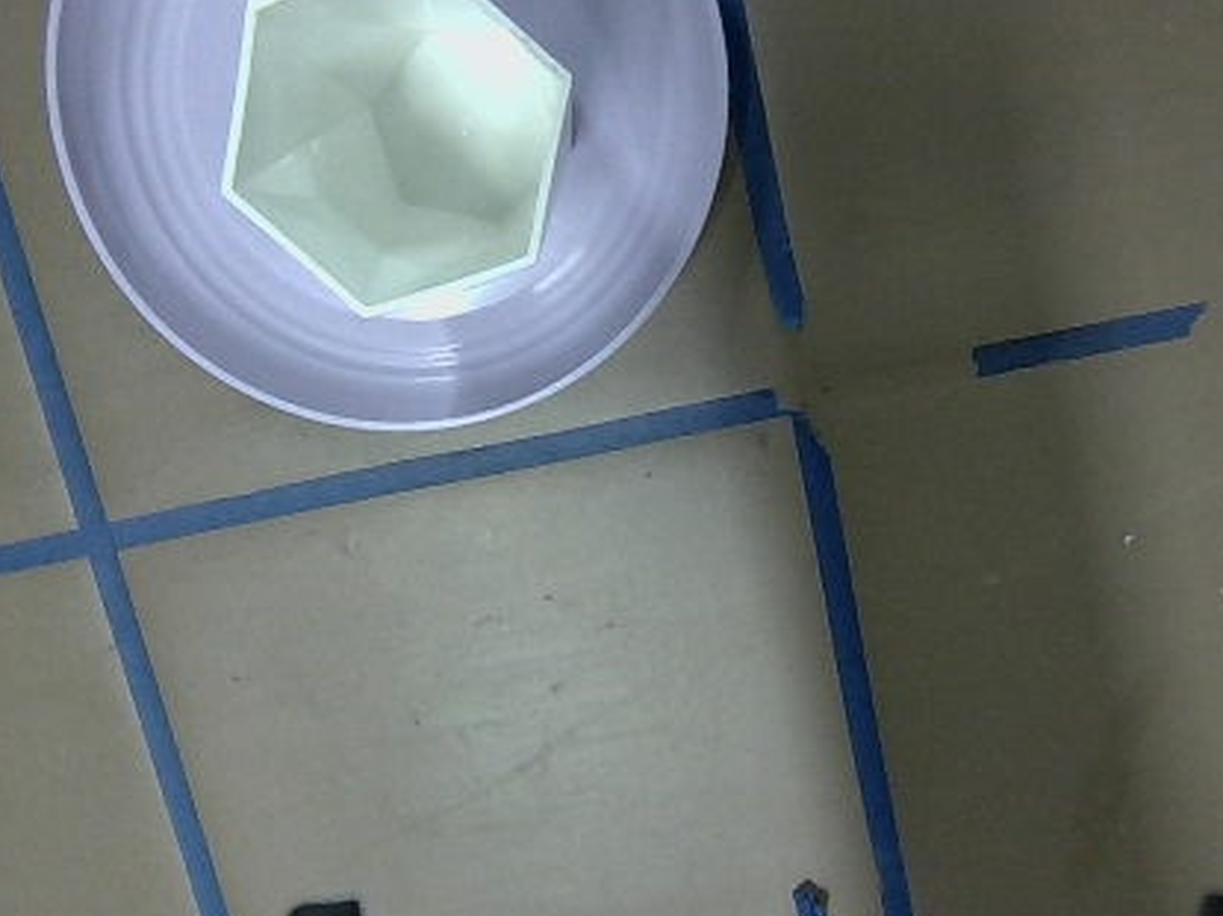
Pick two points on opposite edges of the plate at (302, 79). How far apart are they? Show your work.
Physical span ≈ 19.9 cm
Edges: (48, 79), (726, 79)
Span in pixels = 726 - 48 = 678 px
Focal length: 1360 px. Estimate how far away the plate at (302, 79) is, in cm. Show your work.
Distance from the camera = focal length * physical span / span in pixels = 1360 * 19.9 / 678 = 39.9 cm
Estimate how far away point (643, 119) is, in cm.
41.4
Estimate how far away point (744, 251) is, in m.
0.431
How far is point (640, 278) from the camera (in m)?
0.416
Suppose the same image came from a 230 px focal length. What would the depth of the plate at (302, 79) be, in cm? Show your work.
Distance from the camera = focal length * physical span / span in pixels = 230 * 19.9 / 678 = 6.8 cm
